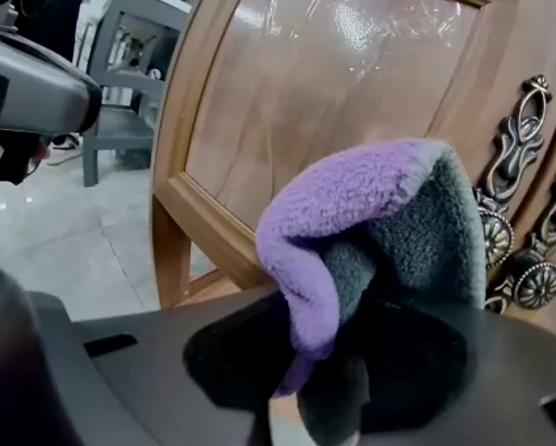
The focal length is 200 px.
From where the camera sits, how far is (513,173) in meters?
0.04

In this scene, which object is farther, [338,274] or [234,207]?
[234,207]

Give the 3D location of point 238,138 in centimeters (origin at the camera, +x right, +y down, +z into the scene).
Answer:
(-2.9, -5.7, 13.2)

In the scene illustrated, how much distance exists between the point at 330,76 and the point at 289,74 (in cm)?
2.7

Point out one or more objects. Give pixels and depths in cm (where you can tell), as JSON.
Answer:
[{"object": "handles", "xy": [511, 186], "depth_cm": 4.2}, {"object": "cloth", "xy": [360, 224]}]

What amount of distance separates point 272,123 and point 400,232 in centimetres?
9.4

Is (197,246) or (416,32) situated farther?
(197,246)

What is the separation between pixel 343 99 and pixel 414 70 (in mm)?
37

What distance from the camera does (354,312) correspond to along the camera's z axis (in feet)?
0.28

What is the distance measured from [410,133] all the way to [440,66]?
3.5cm

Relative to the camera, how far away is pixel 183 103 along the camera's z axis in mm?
154

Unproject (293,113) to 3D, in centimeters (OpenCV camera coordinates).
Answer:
(0.7, -6.1, 10.1)

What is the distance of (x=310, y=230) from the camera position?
65 millimetres

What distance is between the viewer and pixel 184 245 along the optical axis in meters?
0.31

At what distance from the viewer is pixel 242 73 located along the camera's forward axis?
0.12 m

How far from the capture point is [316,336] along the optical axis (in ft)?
0.25

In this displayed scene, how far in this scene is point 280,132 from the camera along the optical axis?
0.11 m

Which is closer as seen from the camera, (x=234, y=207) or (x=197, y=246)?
(x=234, y=207)
